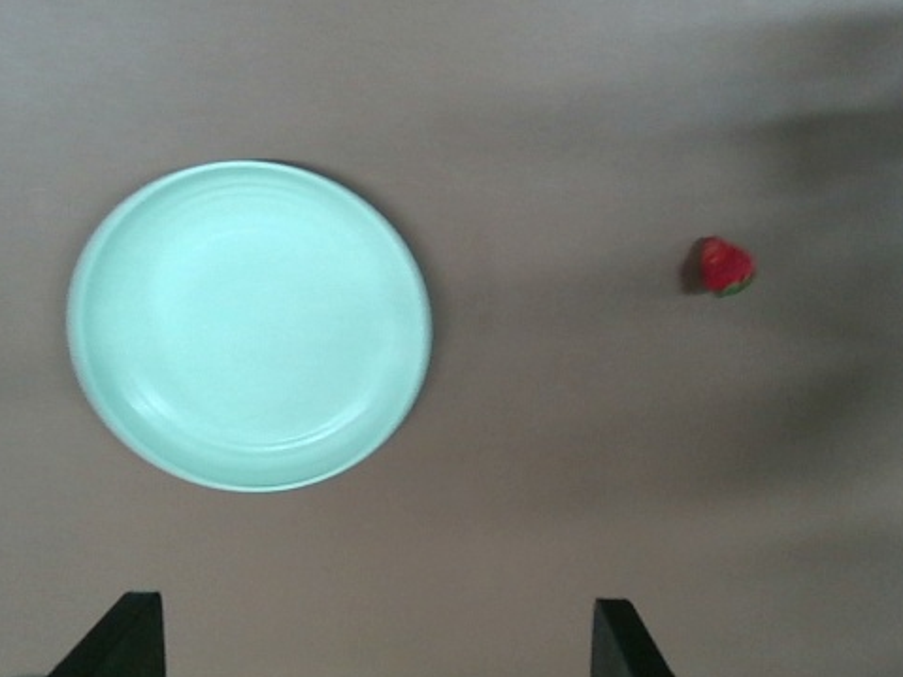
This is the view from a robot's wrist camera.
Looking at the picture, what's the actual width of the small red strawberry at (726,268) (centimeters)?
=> 3 centimeters
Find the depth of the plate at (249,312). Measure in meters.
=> 0.43 meters
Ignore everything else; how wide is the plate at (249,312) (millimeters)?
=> 202 millimeters
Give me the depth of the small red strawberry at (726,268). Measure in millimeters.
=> 445 millimeters
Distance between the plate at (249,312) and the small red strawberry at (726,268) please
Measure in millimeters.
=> 290 millimeters
